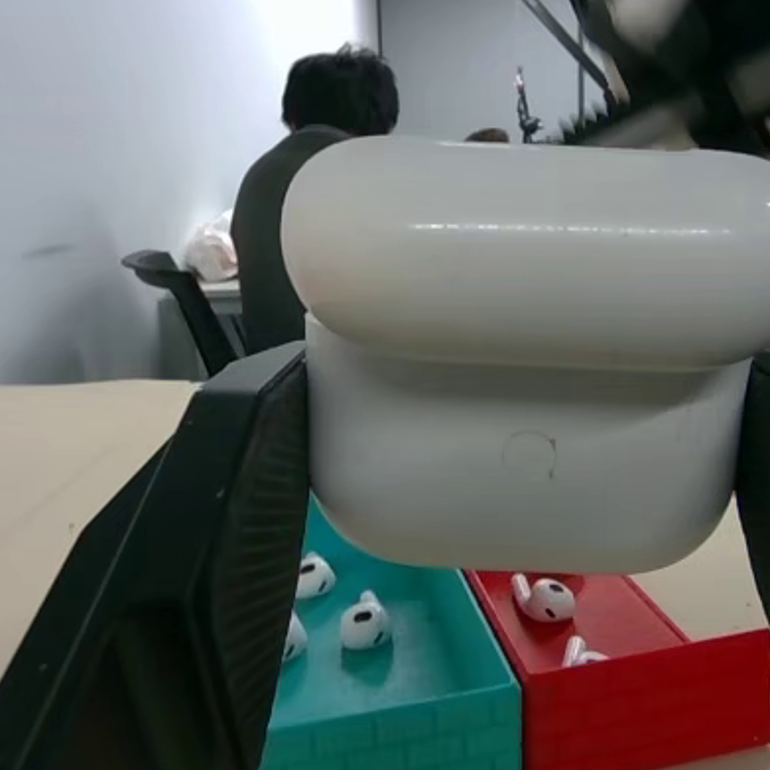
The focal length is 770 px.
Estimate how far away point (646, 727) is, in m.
0.225
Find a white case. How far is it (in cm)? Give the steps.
Pixel: (542, 379)
Edges: (306, 347), (748, 368)
Span in the image = √((748 − 306)² + (368 − 347)²) = 442 px
True span ≈ 5.0 cm
Distance = focal length × true span ÷ span in the image = 770 × 5.0 ÷ 442 = 8.7 cm
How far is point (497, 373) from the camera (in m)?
0.084
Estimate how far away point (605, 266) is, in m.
0.074
